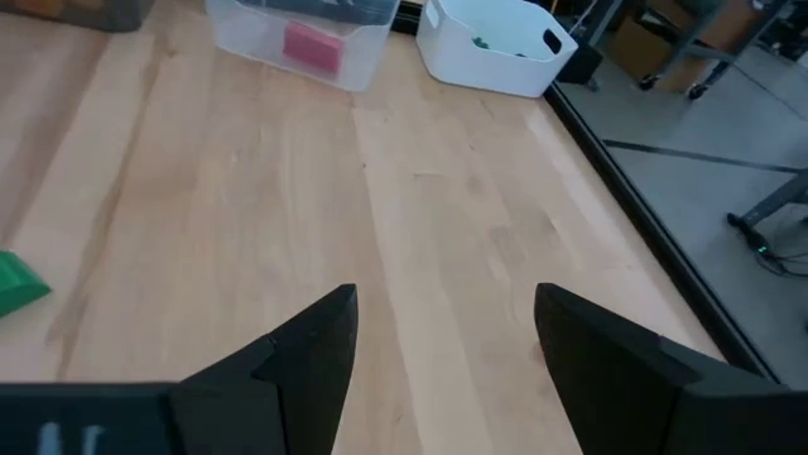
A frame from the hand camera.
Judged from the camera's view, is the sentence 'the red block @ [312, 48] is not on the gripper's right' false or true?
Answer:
True.
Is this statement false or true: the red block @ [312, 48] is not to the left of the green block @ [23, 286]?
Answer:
True.
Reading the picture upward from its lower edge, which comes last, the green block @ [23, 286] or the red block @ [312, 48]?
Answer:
The red block.
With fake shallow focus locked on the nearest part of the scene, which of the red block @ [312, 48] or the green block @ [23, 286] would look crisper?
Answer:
The green block.
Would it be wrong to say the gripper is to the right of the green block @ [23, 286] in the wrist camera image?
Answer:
No.
